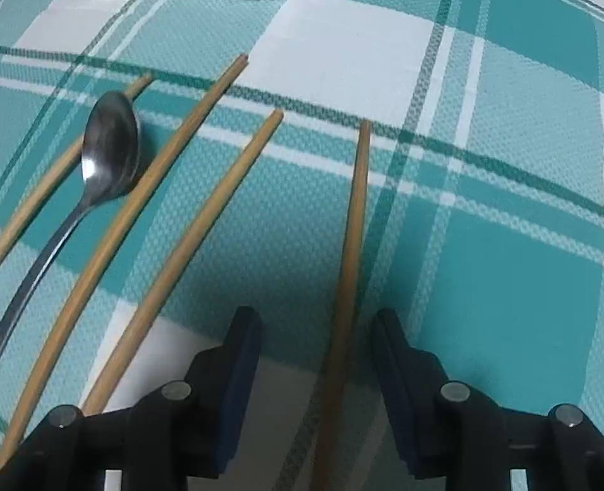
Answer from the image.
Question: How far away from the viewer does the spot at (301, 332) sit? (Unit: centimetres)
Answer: 13 cm

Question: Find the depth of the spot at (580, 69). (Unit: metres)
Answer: 0.15 m

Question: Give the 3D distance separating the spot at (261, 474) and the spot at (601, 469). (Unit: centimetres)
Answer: 10 cm

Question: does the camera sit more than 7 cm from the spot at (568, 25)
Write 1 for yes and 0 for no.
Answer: 1

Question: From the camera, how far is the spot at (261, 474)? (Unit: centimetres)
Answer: 11 cm

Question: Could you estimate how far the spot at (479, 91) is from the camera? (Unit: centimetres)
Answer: 15 cm

